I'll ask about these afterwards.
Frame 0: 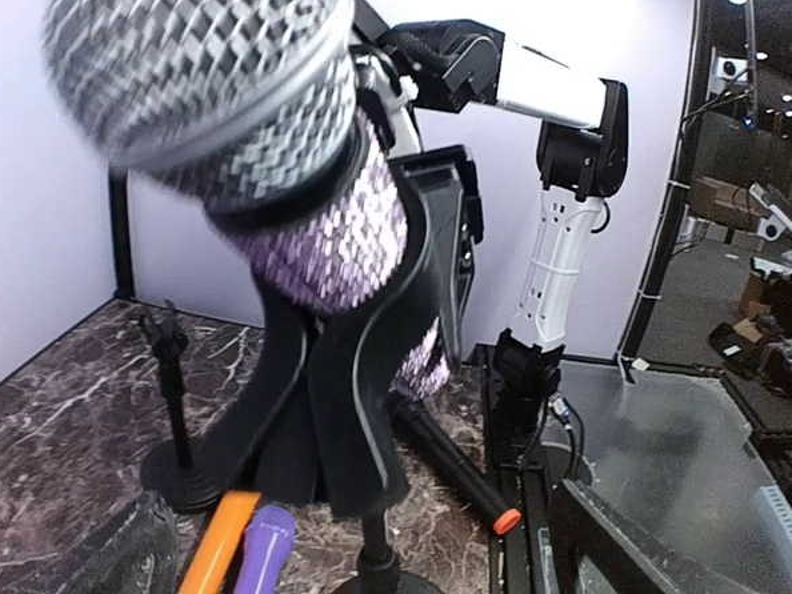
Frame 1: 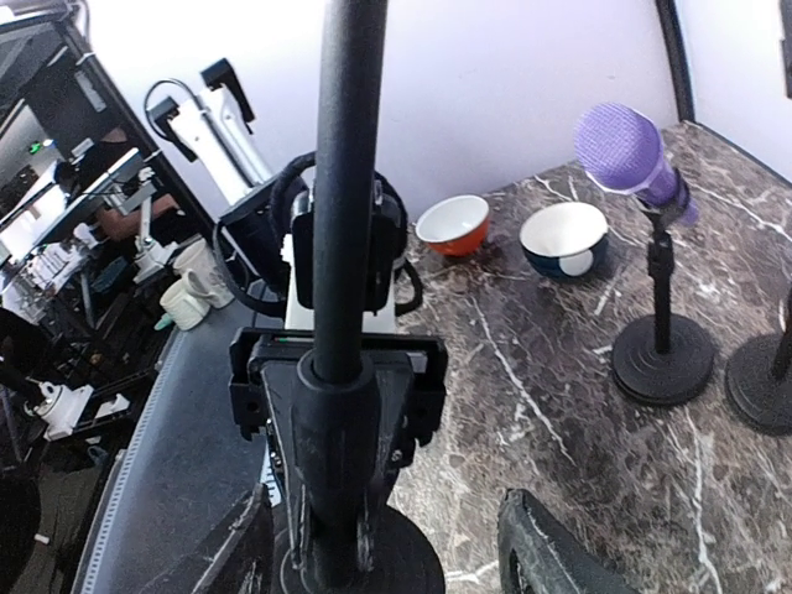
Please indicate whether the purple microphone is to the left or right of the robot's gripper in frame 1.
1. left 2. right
2. right
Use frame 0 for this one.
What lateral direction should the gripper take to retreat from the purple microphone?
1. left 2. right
2. right
